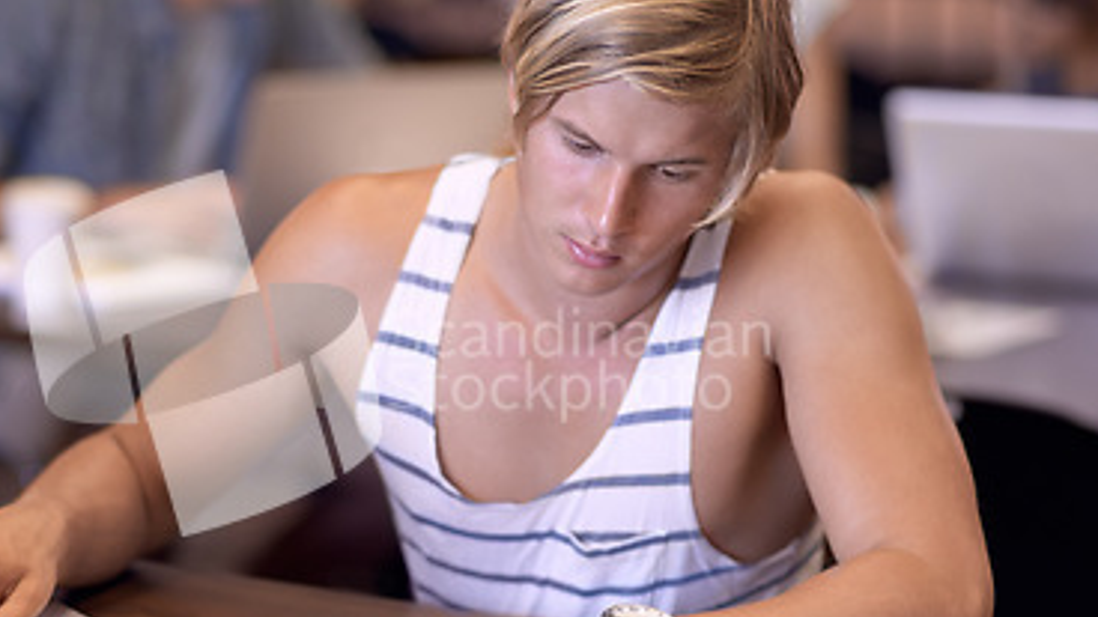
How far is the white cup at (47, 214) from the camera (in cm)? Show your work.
Edges: (0, 203), (93, 203)
Physical span ≈ 12.5 cm
Span in pixels = 93 - 0 = 93 px
Focal length ≈ 2110 px
Depth = focal length · physical span / span in pixels = 2110 · 12.5 / 93 = 283.6 cm
